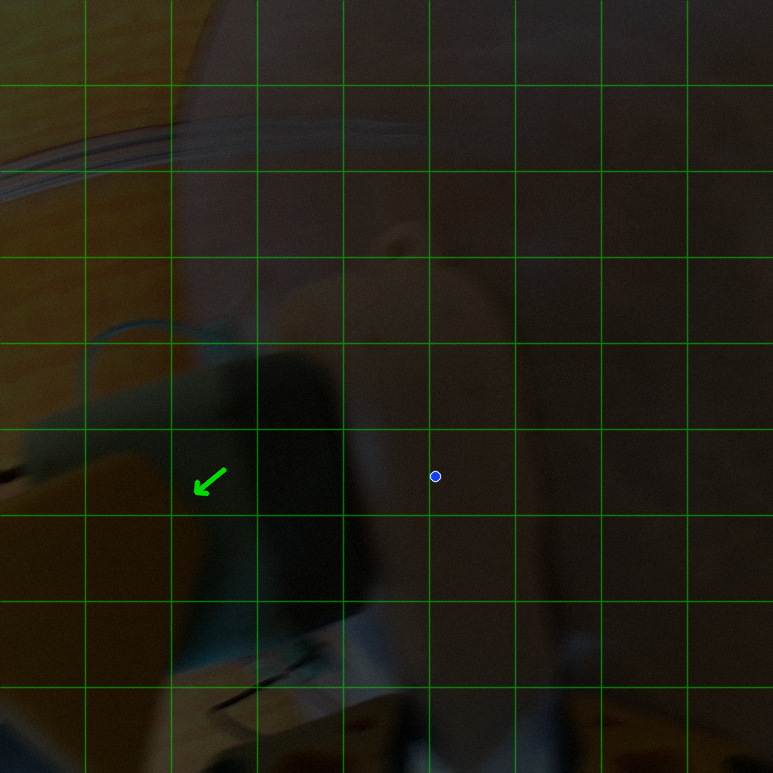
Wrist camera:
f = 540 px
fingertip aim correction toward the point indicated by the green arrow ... left by 3.6cm, up by 5.0cm
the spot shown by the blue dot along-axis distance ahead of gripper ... 0.5cm
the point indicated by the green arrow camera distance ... 6.1cm
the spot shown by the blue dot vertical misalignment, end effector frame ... up by 4.6cm
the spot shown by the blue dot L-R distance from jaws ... left by 0.7cm
